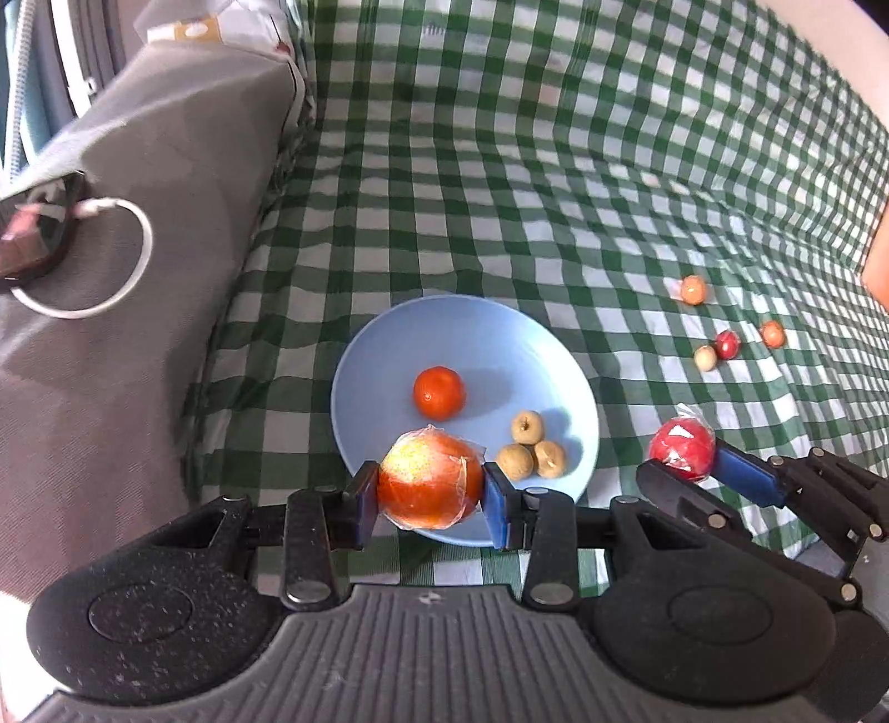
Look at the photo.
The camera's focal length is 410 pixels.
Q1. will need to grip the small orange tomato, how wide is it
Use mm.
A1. 37 millimetres

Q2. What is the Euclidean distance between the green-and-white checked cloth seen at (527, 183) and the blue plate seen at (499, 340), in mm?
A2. 269 millimetres

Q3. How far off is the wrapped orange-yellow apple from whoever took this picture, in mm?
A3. 125 millimetres

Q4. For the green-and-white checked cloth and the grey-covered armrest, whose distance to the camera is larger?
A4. the green-and-white checked cloth

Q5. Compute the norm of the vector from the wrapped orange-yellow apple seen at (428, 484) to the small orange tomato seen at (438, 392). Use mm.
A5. 162 millimetres

